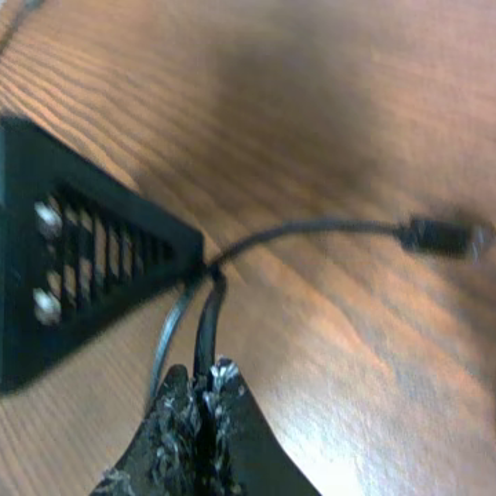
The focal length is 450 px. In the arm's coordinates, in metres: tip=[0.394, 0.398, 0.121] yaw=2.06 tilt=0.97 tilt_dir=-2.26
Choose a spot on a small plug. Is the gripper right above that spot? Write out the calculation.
Small plug: at (438, 237)
Where the gripper would land: (328, 432)
Gap right in the image ~ 0.058 m
Gap up in the image ~ 0.078 m
Image right, in the arm's axes = (cos(yaw), sin(yaw)) = (cos(2.06), sin(2.06)) = (-0.470, 0.883)
Image up, in the arm's axes = (-sin(yaw), cos(yaw)) = (-0.883, -0.470)
Move = gap right * image right + gap up * image up = 0.058 * (-0.470, 0.883) + 0.078 * (-0.883, -0.470) = (-0.096, 0.015) m
Target = tip + move = (0.394, 0.398) + (-0.096, 0.015) = (0.298, 0.413) m
Distance to move = sqrt((-0.096)**2 + 0.015**2) = 0.097 m
Lined up (within 0.02 m)? 0.097 >= 0.02, so no
